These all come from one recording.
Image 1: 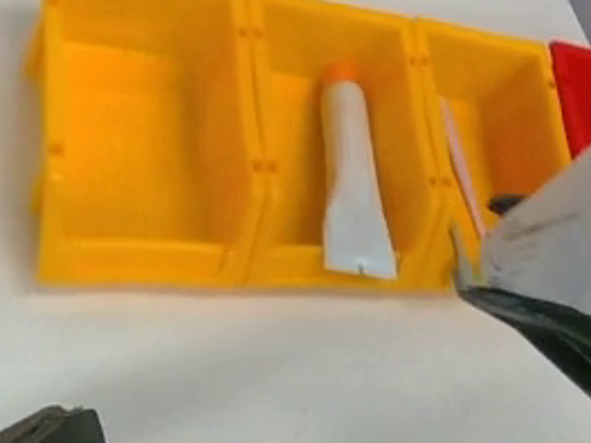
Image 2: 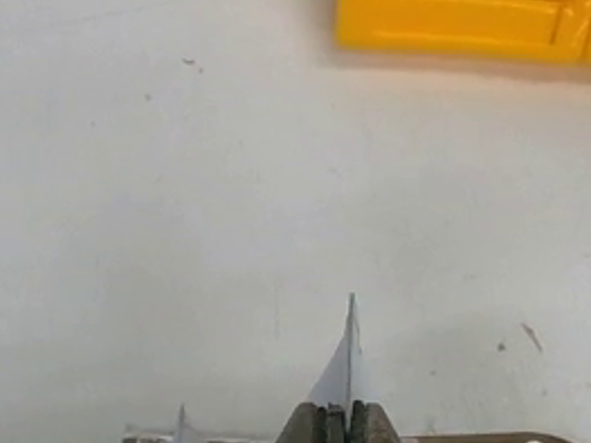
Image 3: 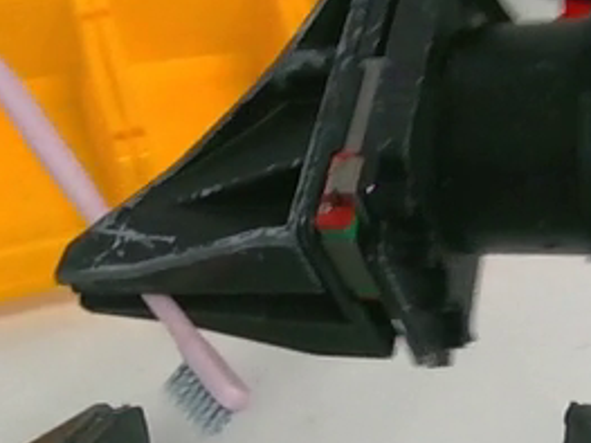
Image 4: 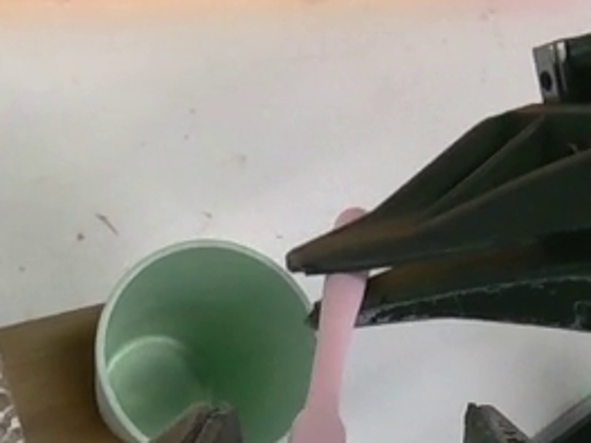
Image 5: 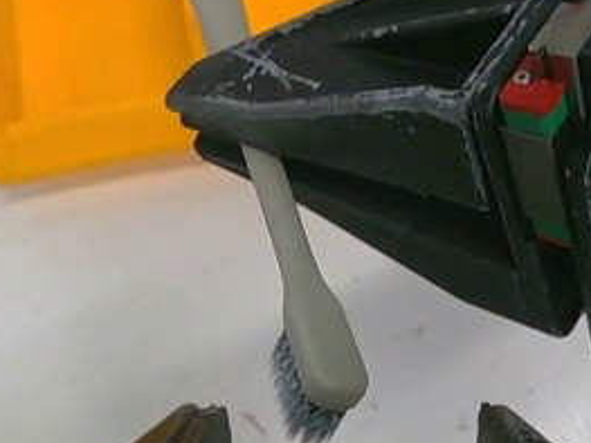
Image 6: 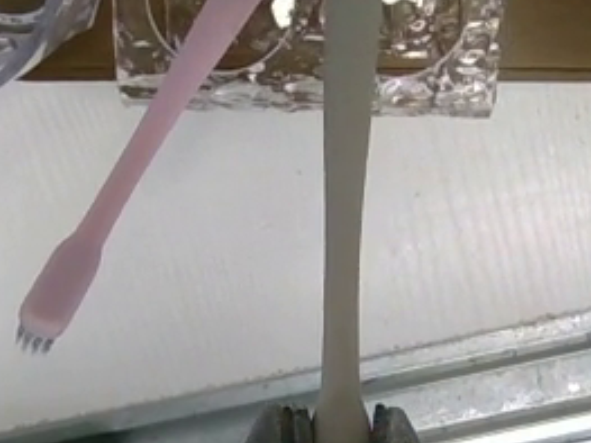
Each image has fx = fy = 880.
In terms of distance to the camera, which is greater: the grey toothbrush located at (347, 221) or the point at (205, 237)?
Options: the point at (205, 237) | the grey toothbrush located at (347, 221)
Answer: the point at (205, 237)
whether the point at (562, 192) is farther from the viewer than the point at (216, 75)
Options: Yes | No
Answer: Yes
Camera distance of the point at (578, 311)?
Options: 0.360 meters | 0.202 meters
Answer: 0.360 meters
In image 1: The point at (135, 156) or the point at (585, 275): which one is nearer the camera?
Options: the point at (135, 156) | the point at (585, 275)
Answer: the point at (585, 275)
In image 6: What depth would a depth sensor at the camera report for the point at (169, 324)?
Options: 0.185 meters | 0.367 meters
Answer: 0.367 meters
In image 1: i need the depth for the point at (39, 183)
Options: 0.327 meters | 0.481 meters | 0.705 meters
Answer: 0.481 meters
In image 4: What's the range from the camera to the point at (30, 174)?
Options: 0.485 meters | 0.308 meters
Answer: 0.485 meters
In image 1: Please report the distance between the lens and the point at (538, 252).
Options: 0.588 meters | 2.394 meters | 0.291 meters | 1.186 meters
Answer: 0.291 meters
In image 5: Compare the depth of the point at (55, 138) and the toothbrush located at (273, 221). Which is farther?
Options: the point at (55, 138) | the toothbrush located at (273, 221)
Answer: the point at (55, 138)
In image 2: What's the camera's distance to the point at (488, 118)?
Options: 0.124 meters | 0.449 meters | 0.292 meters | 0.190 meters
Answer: 0.449 meters
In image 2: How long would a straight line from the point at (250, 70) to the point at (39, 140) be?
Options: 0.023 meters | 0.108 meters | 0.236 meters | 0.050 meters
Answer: 0.108 meters
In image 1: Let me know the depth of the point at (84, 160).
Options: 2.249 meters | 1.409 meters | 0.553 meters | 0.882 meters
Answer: 0.553 meters
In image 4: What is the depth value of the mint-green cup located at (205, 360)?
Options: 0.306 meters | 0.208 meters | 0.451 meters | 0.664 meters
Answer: 0.451 meters
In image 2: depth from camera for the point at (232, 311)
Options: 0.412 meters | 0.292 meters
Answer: 0.412 meters
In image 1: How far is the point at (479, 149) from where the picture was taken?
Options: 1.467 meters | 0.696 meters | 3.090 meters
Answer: 0.696 meters
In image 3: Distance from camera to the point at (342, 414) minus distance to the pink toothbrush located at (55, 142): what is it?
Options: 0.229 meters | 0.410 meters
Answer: 0.229 meters
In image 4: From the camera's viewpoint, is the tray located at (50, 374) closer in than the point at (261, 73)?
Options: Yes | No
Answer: Yes
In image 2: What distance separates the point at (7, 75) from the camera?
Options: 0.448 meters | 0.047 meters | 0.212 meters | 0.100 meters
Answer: 0.448 meters
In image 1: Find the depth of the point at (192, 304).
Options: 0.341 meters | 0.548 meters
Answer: 0.548 meters
